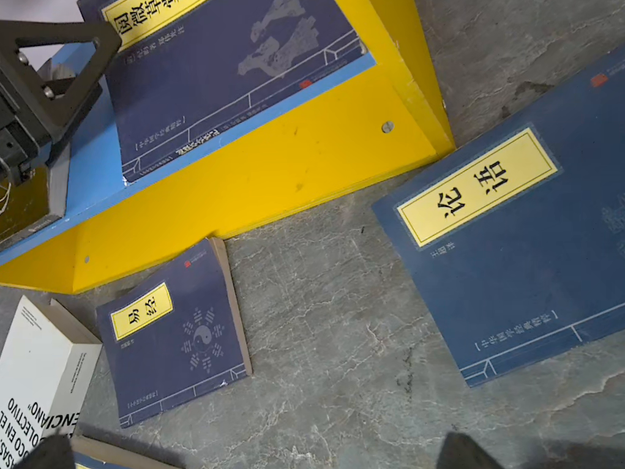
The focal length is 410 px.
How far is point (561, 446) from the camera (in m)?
0.238
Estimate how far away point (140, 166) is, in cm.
29.4
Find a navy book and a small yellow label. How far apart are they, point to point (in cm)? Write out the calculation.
Navy book: at (225, 15), depth ≈ 25.8 cm
Small yellow label: at (515, 166), depth ≈ 26.3 cm
Difference across the image ≈ 20.4 cm
Depth difference = 26.3 - 25.8 = 0.5 cm
Straight-line distance = sqrt(difference across the image^2 + depth difference^2) = sqrt(20.4^2 + 0.5^2) = 20.4 cm
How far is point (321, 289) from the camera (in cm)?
35.1
